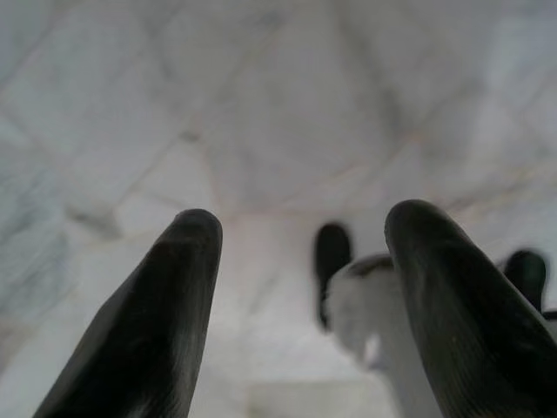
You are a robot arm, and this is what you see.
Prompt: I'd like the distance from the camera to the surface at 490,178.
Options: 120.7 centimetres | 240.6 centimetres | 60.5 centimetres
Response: 60.5 centimetres

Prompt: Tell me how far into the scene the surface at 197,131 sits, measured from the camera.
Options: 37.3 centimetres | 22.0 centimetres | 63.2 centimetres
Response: 63.2 centimetres

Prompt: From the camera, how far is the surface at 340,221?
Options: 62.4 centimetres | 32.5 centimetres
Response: 62.4 centimetres

